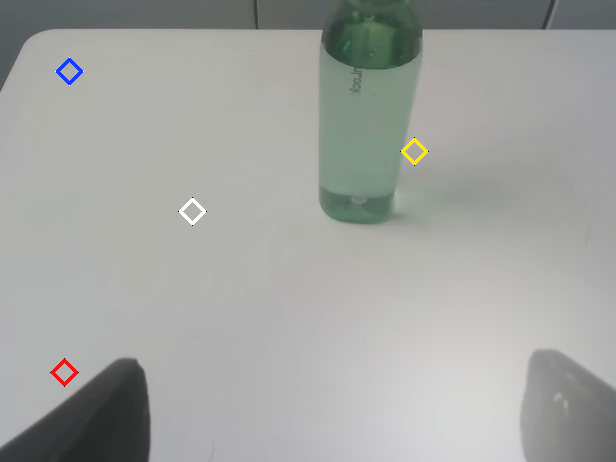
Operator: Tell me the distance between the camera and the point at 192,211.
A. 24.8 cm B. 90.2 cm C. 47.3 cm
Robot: C
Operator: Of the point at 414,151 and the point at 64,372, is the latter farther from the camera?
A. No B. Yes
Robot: A
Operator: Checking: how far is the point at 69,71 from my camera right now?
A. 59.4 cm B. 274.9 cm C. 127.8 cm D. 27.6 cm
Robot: A
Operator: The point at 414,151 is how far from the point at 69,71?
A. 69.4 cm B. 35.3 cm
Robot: B
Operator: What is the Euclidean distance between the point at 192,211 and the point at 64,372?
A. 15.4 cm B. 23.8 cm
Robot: A
